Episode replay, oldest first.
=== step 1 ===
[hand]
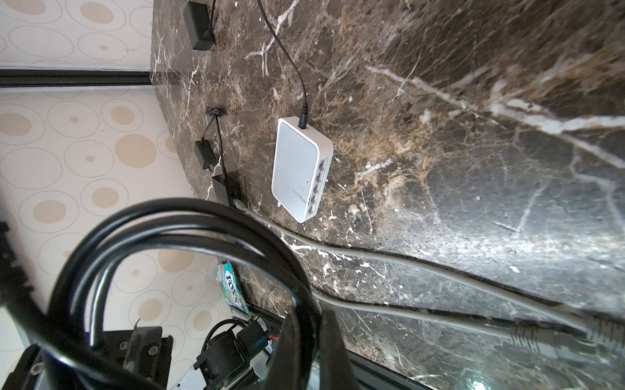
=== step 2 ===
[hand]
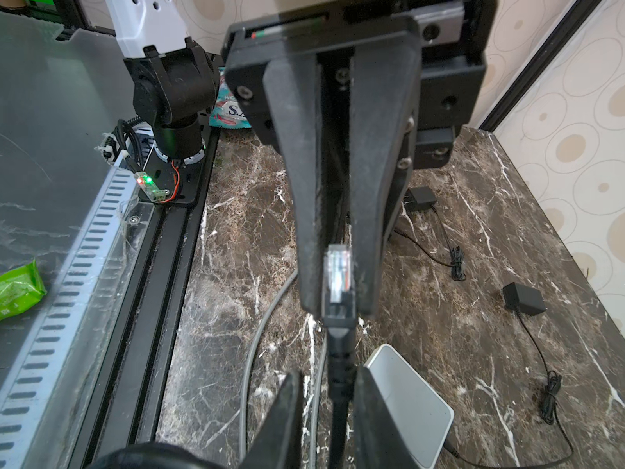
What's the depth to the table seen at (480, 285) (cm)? 42.1
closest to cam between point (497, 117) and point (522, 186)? point (522, 186)
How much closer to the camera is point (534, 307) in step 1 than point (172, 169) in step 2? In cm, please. 25.5
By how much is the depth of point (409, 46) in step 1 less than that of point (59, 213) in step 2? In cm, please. 18.1
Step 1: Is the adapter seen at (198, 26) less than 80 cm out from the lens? Yes.
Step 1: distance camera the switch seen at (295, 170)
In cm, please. 25.5
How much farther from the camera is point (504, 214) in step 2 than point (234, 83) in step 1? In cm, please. 18.7
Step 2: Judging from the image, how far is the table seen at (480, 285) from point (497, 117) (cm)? 56.0
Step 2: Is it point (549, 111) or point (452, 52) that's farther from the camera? point (549, 111)
